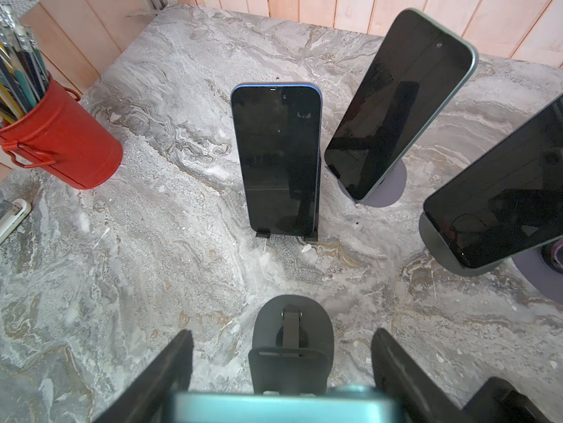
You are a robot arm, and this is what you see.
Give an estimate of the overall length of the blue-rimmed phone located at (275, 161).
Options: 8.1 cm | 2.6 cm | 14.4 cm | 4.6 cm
14.4 cm

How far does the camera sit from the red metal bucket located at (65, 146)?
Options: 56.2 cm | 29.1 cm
29.1 cm

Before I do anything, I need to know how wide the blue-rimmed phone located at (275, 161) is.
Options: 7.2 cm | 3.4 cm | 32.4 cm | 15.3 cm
7.2 cm

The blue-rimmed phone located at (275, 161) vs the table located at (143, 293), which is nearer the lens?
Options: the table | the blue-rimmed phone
the blue-rimmed phone

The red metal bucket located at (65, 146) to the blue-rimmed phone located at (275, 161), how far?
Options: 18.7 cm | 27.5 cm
27.5 cm

